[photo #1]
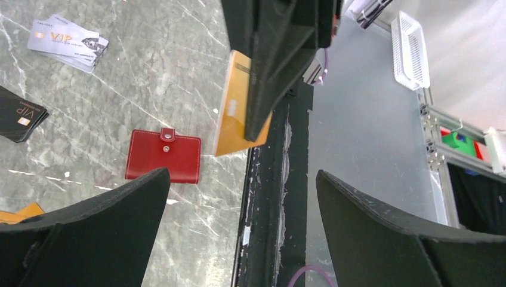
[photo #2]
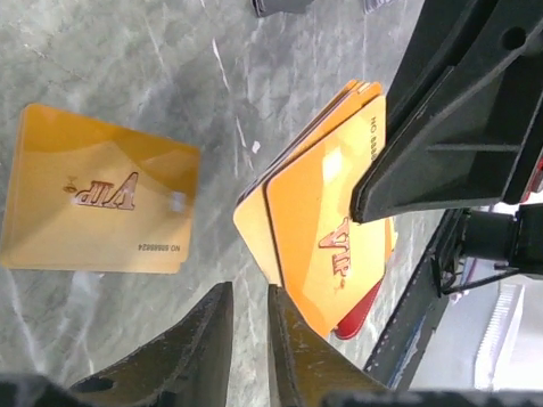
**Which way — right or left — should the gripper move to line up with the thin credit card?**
Left

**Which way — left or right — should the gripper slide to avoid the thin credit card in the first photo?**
Right

